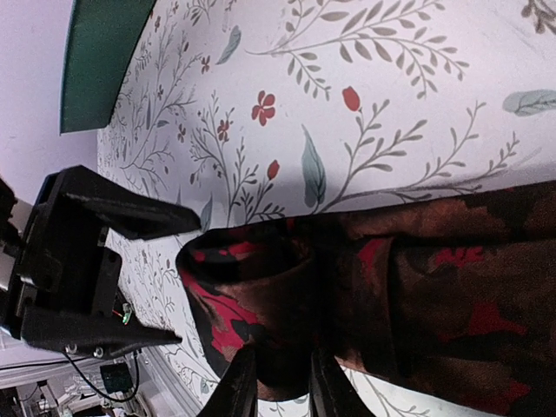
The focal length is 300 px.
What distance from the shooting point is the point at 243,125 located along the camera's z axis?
144mm

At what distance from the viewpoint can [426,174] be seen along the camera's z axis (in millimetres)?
81

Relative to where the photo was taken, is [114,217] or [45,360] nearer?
[114,217]

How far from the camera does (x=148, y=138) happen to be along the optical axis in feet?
0.844

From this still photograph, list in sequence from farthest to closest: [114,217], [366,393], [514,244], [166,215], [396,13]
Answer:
1. [114,217]
2. [166,215]
3. [366,393]
4. [396,13]
5. [514,244]

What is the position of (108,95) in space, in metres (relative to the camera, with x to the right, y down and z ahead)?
(-0.238, -0.154, 0.345)

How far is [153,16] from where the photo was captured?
240 millimetres

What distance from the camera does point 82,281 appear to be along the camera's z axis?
0.150 m

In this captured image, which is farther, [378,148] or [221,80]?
[221,80]

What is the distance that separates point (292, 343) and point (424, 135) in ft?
0.247

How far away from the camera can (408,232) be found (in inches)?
3.11

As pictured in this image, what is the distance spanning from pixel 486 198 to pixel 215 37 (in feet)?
0.541

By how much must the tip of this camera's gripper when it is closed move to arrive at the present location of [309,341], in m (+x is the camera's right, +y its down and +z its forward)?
(0.008, -0.008, -0.004)

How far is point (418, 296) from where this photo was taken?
73 mm

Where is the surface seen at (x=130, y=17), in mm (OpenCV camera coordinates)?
(-155, -196, 238)

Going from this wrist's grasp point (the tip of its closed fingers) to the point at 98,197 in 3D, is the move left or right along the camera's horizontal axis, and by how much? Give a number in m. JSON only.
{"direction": "left", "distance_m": 0.096}

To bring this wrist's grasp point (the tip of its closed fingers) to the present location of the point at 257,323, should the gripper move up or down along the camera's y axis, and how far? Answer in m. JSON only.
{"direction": "up", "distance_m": 0.017}

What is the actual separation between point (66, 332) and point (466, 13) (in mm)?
191

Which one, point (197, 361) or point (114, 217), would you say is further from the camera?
point (197, 361)

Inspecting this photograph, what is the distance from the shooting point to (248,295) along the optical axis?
0.270 ft

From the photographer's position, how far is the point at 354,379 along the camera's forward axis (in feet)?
0.354

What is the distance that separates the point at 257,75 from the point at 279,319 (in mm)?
107

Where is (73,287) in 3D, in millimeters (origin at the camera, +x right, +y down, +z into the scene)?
(-122, 48, 142)

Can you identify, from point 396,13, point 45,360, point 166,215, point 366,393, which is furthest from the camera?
point 45,360

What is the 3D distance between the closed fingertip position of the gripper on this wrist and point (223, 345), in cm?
2.1

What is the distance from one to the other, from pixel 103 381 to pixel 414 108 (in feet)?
3.009

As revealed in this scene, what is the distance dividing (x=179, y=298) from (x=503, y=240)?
9.66 inches
